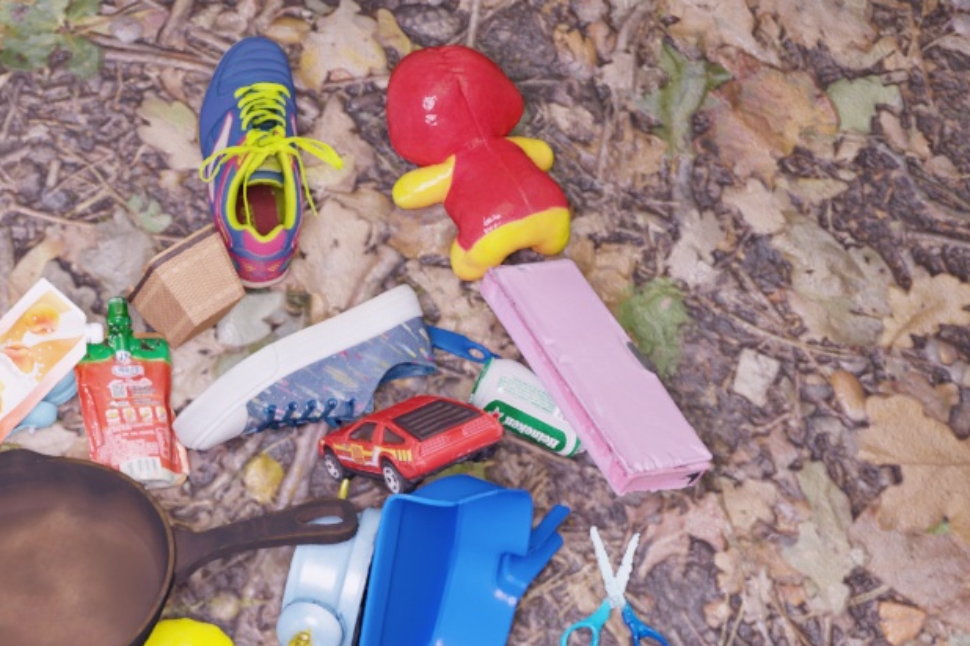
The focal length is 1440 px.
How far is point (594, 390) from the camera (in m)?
1.129
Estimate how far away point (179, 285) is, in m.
1.105
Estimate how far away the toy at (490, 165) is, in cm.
124.1
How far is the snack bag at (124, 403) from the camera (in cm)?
111.4
